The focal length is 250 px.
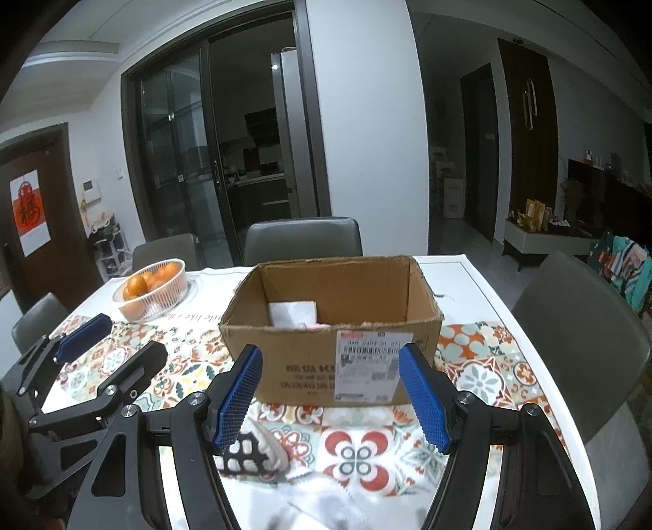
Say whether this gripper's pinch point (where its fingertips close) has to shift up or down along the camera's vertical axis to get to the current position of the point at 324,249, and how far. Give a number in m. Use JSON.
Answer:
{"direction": "up", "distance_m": 0.128}

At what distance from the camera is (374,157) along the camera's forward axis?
1271 mm

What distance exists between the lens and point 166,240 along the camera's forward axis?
32.25 inches

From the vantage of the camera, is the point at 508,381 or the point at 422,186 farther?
the point at 422,186

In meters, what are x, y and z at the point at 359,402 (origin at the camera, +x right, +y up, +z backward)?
(0.038, -0.156, -0.296)

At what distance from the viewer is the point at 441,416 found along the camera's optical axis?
6.9 centimetres

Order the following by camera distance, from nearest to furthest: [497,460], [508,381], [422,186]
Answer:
[497,460], [508,381], [422,186]

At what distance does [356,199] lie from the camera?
4.613ft

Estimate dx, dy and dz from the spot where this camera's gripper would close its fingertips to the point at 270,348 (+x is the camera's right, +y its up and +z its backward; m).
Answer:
(-0.063, -0.034, -0.123)

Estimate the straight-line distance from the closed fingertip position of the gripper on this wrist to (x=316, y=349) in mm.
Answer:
123

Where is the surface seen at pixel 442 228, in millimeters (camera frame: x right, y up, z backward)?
(1449, 672, -2956)

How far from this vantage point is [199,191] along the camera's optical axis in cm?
157.8

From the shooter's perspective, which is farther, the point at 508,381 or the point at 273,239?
the point at 273,239

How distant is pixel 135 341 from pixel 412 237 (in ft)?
4.845

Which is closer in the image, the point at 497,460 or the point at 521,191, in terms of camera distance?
the point at 497,460

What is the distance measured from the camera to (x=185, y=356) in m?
0.420

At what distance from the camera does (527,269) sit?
1.852m

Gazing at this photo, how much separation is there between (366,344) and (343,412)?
0.132 metres

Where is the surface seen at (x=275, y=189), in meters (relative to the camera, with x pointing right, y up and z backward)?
(-0.752, 1.271, -3.299)

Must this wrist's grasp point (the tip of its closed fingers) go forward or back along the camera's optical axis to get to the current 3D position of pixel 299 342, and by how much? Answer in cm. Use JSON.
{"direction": "forward", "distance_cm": 11.5}

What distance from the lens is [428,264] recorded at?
0.632m

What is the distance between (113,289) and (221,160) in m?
1.128

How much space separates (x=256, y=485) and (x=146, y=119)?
2.296m

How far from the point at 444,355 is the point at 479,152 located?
10.412 ft

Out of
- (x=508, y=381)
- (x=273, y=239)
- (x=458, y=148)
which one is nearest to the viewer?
(x=508, y=381)

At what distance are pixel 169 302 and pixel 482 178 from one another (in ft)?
10.754

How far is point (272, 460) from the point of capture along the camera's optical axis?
0.681 ft
